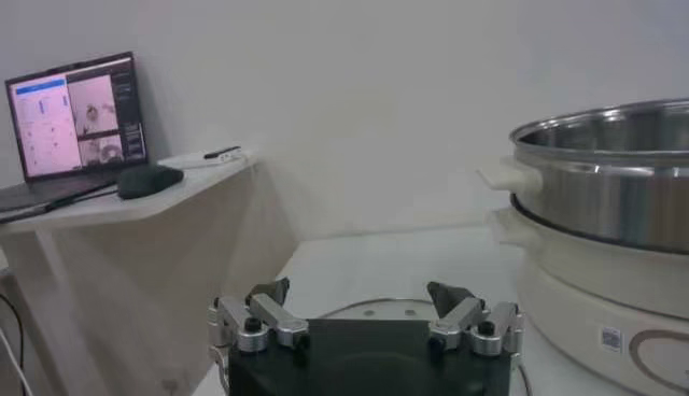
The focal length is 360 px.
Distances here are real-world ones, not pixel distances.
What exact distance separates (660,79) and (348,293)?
0.617 metres

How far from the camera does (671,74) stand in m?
0.572

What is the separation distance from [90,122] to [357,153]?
0.629 m

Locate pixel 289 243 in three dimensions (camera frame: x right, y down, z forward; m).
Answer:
(-0.127, 0.091, 0.814)

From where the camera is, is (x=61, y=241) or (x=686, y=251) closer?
(x=686, y=251)

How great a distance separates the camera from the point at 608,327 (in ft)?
0.963

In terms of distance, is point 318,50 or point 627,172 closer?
point 627,172

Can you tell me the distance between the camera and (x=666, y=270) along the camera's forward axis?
249mm

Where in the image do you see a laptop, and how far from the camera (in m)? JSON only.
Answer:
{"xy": [74, 117], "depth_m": 0.827}

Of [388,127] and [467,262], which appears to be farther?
[388,127]

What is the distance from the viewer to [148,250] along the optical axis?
90.8 cm

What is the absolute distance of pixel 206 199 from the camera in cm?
83.3

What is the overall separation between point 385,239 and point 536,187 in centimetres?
41.5

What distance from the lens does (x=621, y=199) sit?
0.256 m

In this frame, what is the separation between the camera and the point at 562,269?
0.321 meters

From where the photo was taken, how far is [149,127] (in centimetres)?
82.1

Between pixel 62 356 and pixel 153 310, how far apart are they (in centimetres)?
25.3

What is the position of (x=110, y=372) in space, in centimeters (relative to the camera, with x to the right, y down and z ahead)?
(-69.8, 50.2, 104.7)
